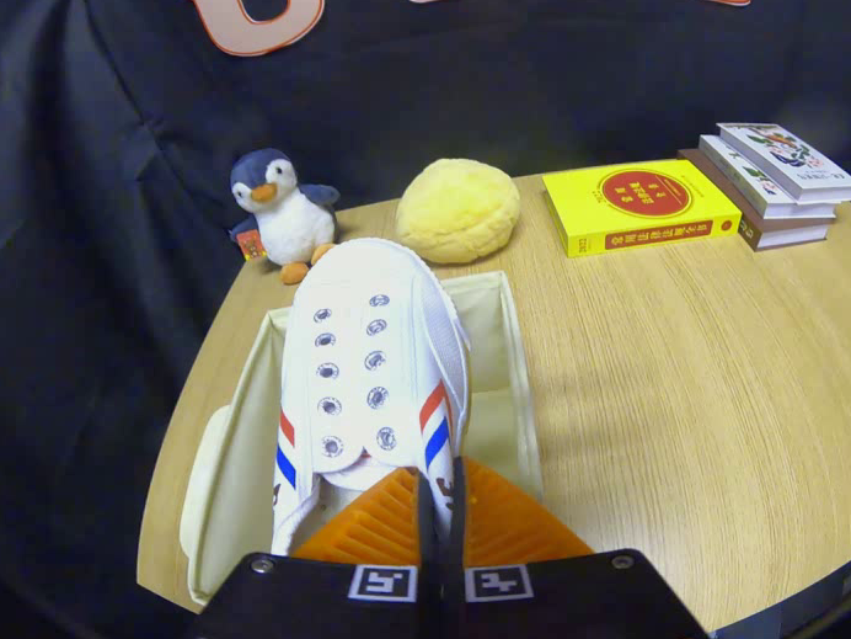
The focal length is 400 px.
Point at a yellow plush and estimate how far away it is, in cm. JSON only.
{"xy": [459, 208], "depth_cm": 47.9}
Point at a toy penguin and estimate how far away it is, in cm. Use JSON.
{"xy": [295, 214], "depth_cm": 56.7}
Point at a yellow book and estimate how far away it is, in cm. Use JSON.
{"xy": [645, 202], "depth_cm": 50.3}
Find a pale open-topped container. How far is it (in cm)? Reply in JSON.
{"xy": [224, 532], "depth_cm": 17.4}
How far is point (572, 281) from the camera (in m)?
0.48
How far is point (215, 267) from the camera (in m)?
0.95
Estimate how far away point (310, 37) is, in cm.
57.6
